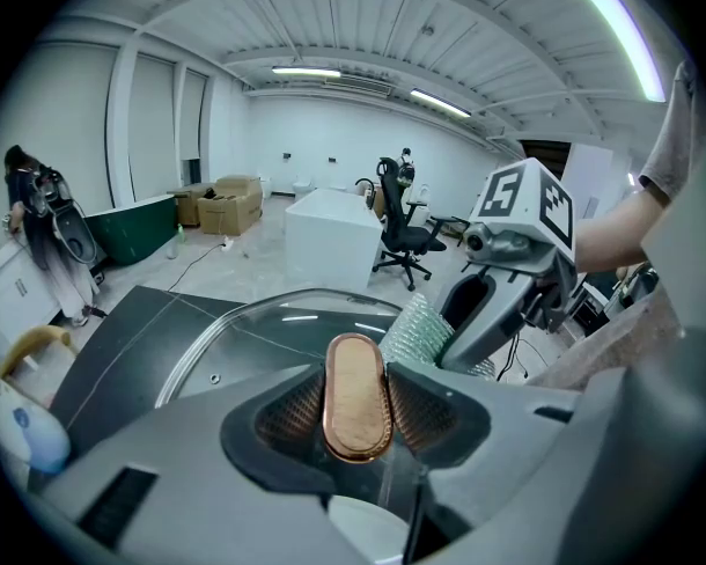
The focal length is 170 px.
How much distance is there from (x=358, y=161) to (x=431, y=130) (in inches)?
80.34

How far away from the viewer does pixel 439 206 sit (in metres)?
4.371

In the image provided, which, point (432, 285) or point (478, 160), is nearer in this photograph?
point (432, 285)

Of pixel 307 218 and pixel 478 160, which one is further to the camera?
pixel 478 160

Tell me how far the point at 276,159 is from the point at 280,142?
424 mm

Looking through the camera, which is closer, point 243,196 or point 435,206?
point 243,196

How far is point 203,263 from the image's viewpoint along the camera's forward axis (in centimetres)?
141.0

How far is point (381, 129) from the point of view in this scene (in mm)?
3312

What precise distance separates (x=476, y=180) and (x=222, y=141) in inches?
251.11

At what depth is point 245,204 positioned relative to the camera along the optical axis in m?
1.959

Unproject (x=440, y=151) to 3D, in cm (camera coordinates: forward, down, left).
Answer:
(353.3, -337.3, -223.9)

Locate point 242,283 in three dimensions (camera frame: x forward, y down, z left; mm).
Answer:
(1333, 7, 936)

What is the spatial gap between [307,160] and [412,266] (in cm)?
385.9

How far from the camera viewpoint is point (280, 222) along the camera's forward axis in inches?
99.38

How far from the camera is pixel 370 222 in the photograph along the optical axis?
1.352 m

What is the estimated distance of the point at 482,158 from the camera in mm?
3532

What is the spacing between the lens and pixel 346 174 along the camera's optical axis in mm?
3953
